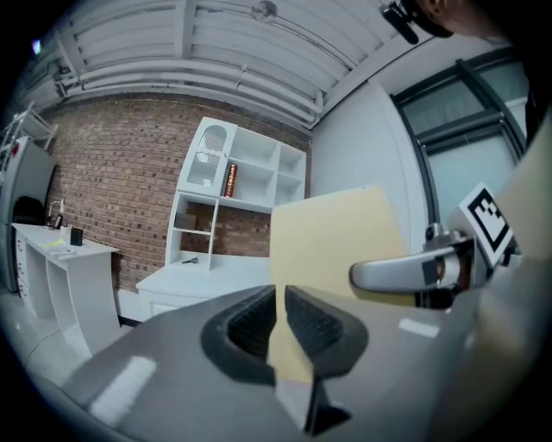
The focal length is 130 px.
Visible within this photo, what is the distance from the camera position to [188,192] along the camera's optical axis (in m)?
0.762

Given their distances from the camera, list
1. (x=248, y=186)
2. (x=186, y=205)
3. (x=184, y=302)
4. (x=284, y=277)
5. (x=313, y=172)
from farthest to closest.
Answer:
(x=313, y=172), (x=248, y=186), (x=186, y=205), (x=184, y=302), (x=284, y=277)

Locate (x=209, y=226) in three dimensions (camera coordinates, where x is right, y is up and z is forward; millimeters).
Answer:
(-618, -60, 1067)

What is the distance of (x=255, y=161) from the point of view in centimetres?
124.0

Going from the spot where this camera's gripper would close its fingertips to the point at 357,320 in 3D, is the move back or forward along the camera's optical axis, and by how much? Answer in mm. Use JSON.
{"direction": "back", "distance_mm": 65}

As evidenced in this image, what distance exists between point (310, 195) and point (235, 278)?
4.217ft

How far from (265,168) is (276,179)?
127 mm

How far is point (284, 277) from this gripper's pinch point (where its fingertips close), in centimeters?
2.7

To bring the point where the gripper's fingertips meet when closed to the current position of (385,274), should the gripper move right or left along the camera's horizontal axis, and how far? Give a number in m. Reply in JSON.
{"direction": "right", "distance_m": 0.083}

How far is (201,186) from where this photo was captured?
31.07 inches

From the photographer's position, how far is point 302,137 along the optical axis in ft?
5.412

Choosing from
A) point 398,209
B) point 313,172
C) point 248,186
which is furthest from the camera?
point 313,172

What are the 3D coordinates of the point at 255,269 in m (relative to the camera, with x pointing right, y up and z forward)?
(-0.183, -0.389, 0.968)

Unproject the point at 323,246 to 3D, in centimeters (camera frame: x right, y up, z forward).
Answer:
(4.9, -3.0, 14.1)

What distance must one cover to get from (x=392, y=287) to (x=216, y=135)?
3.990 ft

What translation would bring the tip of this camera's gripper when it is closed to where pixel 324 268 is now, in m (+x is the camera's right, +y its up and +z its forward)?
(0.041, 0.001, 0.022)

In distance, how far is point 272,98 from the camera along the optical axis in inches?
44.98

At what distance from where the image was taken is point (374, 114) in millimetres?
881

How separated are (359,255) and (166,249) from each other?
0.989 meters

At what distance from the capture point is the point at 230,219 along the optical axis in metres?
1.163

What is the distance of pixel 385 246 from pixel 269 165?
1285mm

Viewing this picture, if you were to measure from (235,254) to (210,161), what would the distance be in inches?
31.82

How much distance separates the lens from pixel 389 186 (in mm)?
809

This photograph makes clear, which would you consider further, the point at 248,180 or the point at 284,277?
the point at 248,180

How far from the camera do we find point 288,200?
132.7 cm

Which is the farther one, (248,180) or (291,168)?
(291,168)
